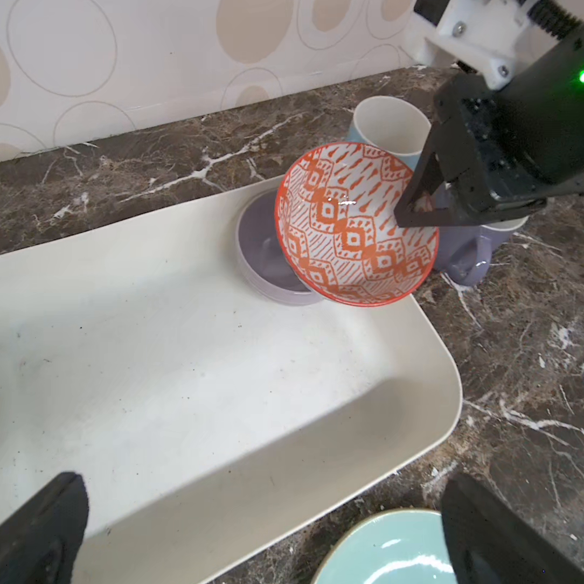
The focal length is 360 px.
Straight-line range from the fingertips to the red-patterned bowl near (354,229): 24 centimetres.
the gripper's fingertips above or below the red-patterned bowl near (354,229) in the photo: Below.
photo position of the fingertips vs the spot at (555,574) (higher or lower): Higher.
